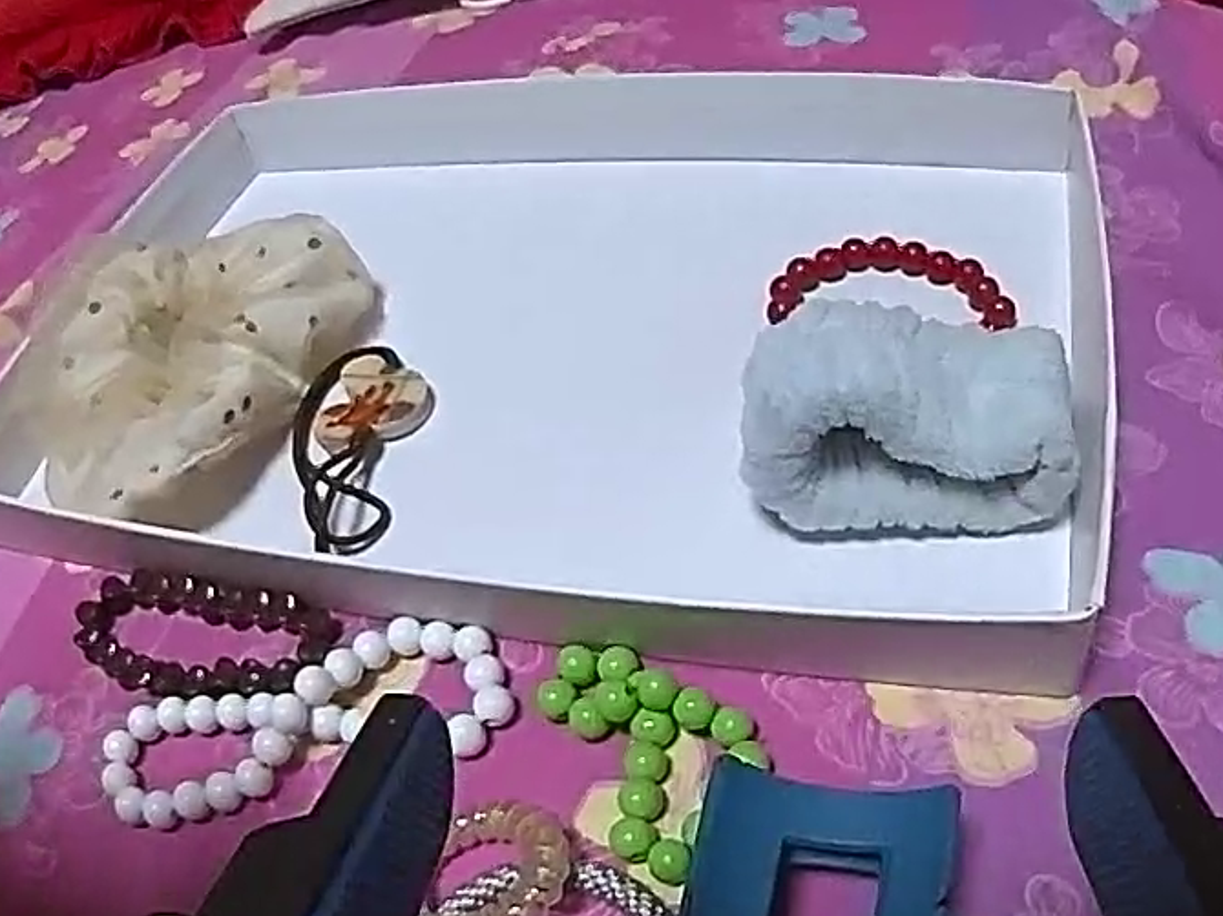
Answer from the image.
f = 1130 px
Q1. Suppose the picture is reflected across a vertical line. Would the flower charm then sit to the left or right of the pale blue scrunchie near (915, 413)?
A1. Right.

Q2. If I put my fingers on the right side of the pale blue scrunchie near (915, 413), from the camera's view, are they between the pale blue scrunchie near (915, 413) and the flower charm?
A2. No.

